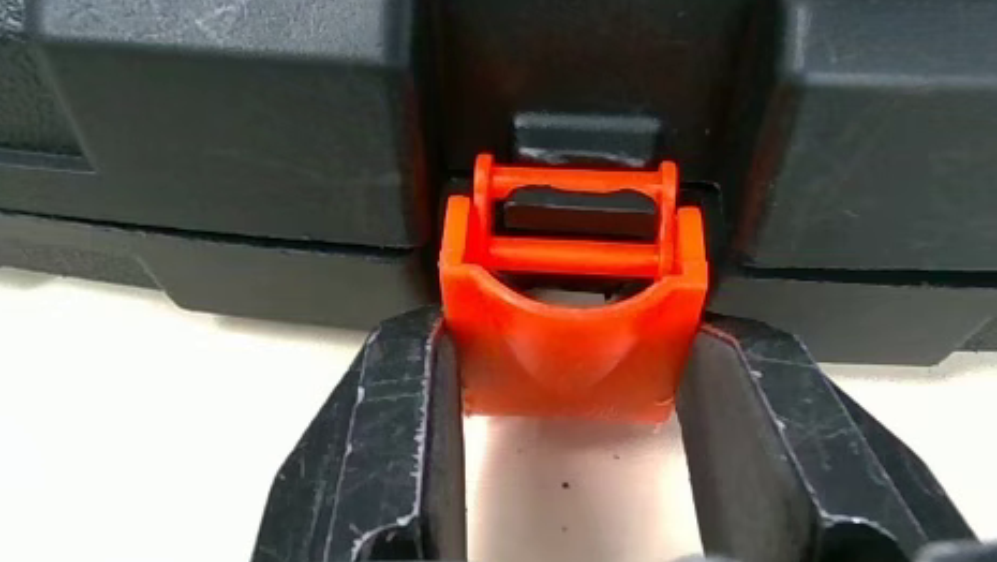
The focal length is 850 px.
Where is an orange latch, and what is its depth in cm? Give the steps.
Location: (543, 359)
Edges: (441, 282), (704, 295)
Apparent size = sqrt((704 - 441)^2 + (295 - 282)^2) = 263 px
Actual size: about 2.8 cm
Depth = focal length * actual size / apparent size = 850 * 2.8 / 263 = 9.0 cm
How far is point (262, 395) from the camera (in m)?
0.128
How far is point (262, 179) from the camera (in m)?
0.092
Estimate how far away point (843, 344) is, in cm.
11.2
